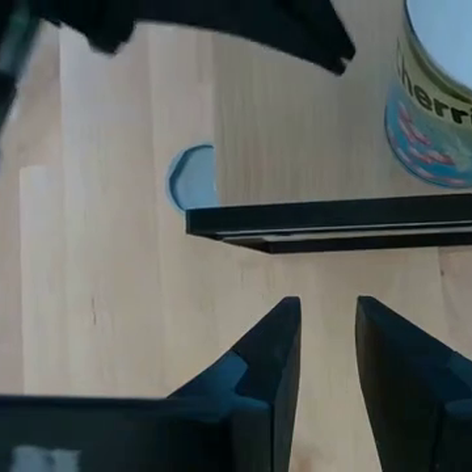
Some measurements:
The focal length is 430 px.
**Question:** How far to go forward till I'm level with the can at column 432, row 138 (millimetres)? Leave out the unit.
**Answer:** 58

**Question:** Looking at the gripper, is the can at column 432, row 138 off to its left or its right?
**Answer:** right

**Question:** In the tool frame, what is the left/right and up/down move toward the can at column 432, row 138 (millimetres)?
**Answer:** right by 42; up by 38

